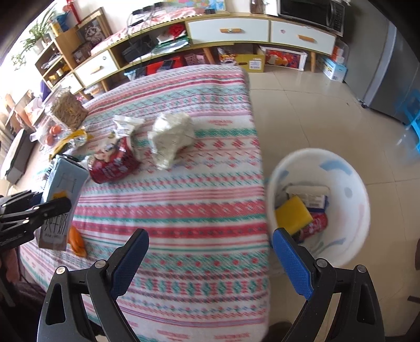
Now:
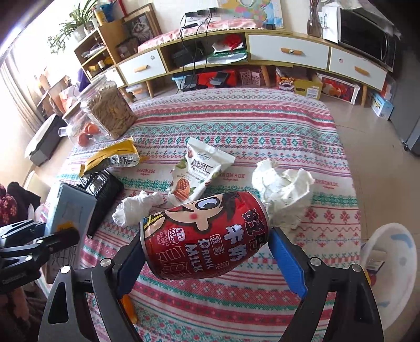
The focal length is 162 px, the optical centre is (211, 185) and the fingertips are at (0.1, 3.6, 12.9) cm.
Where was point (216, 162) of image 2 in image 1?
[131, 126]
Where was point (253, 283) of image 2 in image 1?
[152, 201]
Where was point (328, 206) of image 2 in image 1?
[218, 137]
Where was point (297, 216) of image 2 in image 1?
[172, 142]
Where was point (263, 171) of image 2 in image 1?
[157, 121]
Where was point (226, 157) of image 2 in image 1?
[138, 121]
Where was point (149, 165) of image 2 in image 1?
[95, 142]
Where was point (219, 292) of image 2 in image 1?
[132, 212]
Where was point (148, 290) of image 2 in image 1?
[92, 225]
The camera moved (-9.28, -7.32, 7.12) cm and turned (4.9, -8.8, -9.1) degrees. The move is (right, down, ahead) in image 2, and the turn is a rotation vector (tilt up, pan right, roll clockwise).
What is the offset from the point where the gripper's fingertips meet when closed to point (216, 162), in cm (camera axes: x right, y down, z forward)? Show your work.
In image 1: (131, 126)
Lens distortion: too large to triangulate
Depth: about 20.7 cm
Right of the camera = (x - centre x) * depth / focal length = (216 - 211) * 20.7 / 162 = 0.6 cm
Down from the camera = (y - centre y) * depth / focal length = (162 - 185) * 20.7 / 162 = -2.9 cm
From the fingertips = (right, down, depth) - fingertips = (0.6, -2.9, 20.7) - (0.1, 3.6, 12.9) = (0.5, -6.5, 7.8) cm
Between the fingers? no
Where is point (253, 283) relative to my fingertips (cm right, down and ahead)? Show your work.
In image 1: (152, 201)
Lens distortion: too large to triangulate
Depth: about 14.2 cm
Right of the camera: about 4.4 cm
Down from the camera: about 10.2 cm
From the fingertips = (right, down, depth) - fingertips = (4.4, 10.2, 14.2) - (0.1, 3.6, 12.9) = (4.3, 6.6, 1.3) cm
Between the fingers? no
